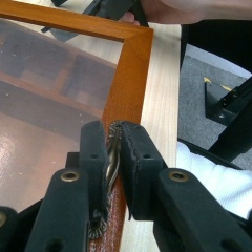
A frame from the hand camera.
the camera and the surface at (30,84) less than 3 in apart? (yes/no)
no
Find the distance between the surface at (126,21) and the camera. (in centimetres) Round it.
32 cm
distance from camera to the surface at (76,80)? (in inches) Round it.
7 in
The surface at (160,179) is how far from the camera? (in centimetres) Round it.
7 cm
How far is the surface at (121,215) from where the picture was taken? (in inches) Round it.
4 in
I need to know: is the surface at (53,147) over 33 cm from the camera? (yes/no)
no
